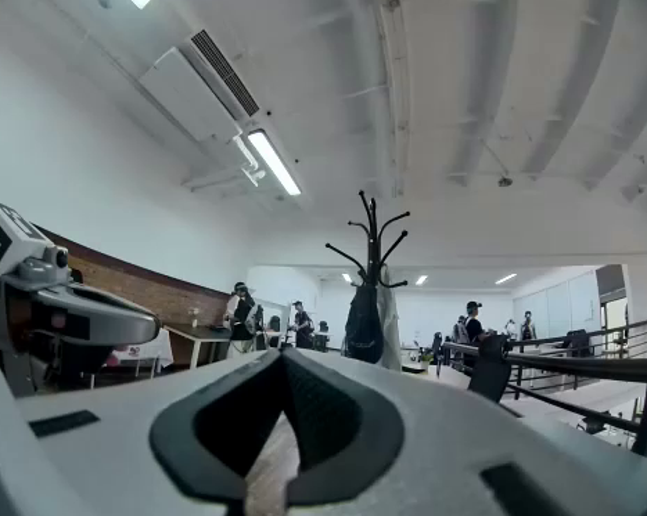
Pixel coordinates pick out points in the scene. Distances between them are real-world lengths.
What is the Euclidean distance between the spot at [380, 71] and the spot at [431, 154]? roughly 1.51 metres
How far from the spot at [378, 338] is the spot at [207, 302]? roughly 3.39 metres
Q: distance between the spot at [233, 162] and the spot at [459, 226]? roughly 3.72 metres
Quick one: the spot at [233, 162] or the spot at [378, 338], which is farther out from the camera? the spot at [233, 162]
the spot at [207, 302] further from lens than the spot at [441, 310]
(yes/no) no
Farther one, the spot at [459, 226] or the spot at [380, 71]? the spot at [459, 226]
